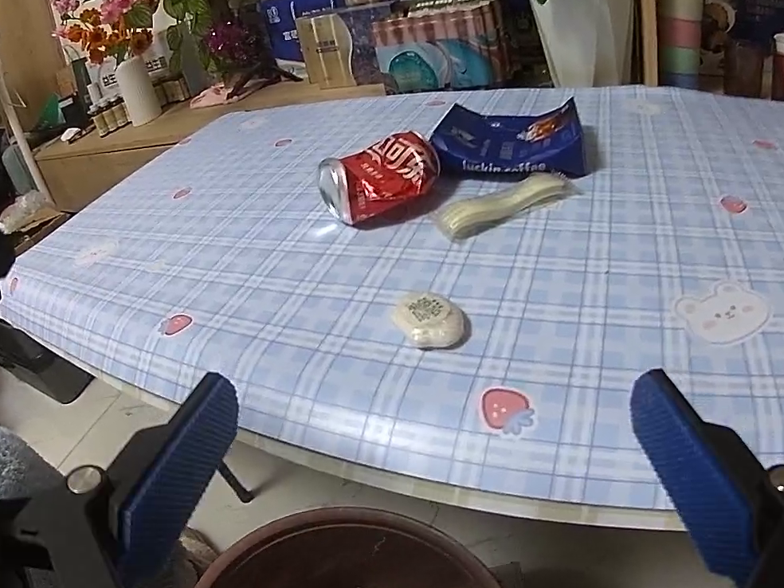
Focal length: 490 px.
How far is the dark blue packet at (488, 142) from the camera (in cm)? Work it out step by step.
True span ≈ 13.8 cm
Endpoints: (433, 145), (582, 137)
Apparent span = √((582 − 433)² + (145 − 137)²) = 149 px
Distance from the camera = focal length × true span / apparent span = 490 × 13.8 / 149 = 45.4 cm
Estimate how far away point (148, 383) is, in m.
0.313
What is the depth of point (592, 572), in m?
0.541
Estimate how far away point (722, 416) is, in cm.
20.9
